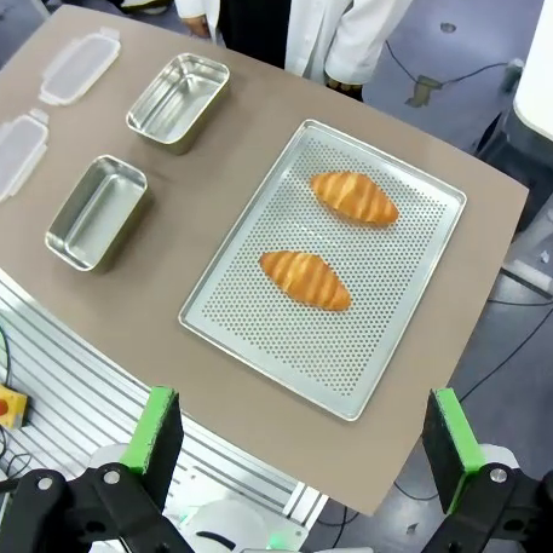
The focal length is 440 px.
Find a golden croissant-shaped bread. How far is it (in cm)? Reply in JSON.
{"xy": [301, 275], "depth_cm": 61.8}
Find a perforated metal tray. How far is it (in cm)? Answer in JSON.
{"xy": [326, 356], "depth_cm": 63.5}
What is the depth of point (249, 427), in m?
0.611
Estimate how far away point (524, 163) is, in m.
1.257
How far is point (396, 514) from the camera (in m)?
1.363
